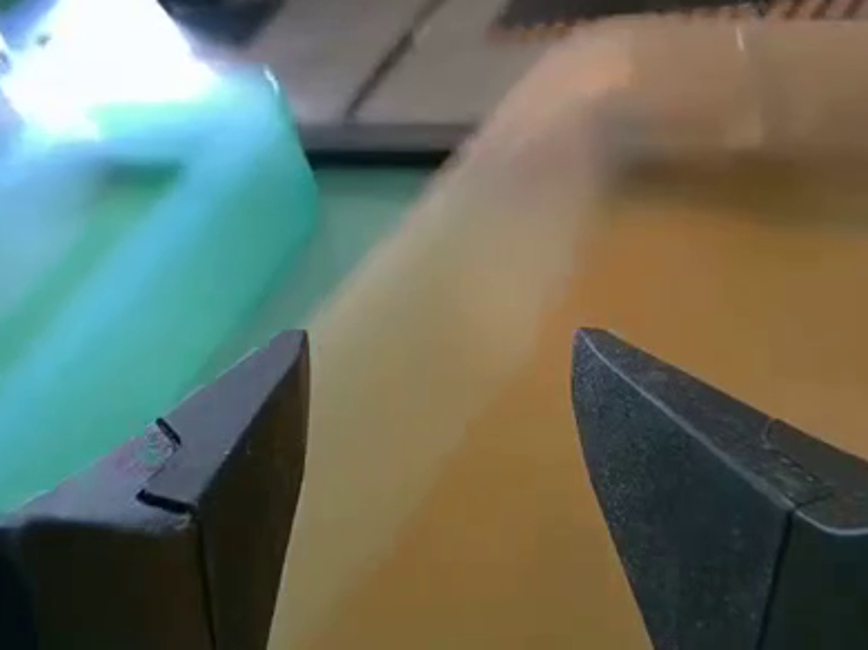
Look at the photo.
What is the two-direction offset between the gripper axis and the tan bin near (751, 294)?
9.4 centimetres to the right, then 3.1 centimetres down
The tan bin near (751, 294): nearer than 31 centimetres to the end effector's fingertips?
yes
